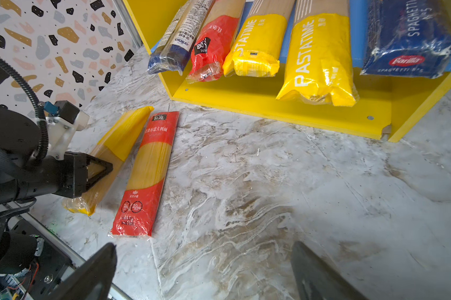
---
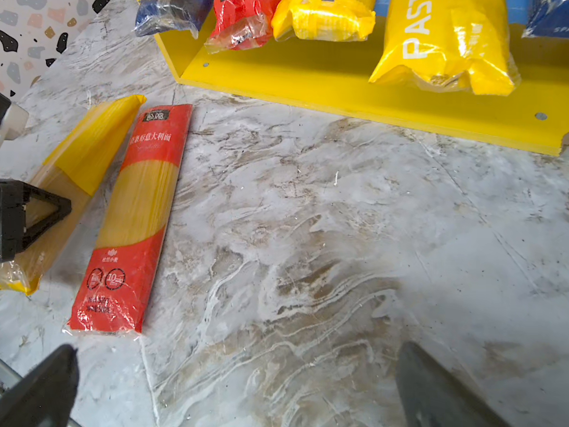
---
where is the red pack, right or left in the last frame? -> Left.
